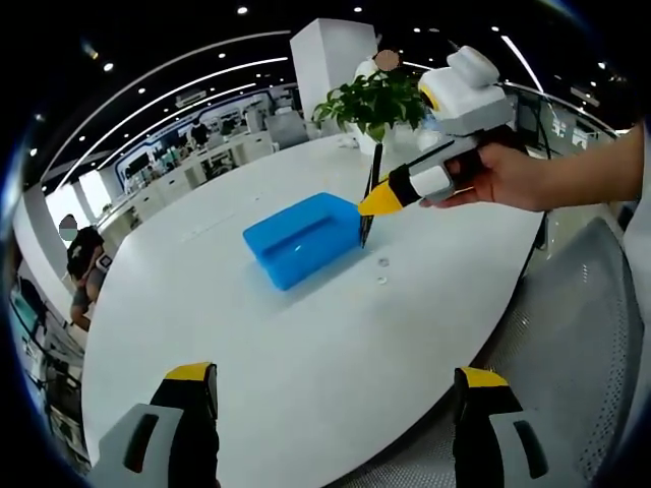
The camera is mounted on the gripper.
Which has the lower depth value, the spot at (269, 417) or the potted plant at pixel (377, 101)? The spot at (269, 417) is nearer the lens.
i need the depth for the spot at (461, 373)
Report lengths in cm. Its depth is about 8.7 cm.
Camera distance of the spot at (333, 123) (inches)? Close to 84.0 in.
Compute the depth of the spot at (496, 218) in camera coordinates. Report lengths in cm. Maybe 34.7 cm.
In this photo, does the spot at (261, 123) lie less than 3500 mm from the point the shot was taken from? yes
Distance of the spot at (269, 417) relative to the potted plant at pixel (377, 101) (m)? 0.743 m or so.
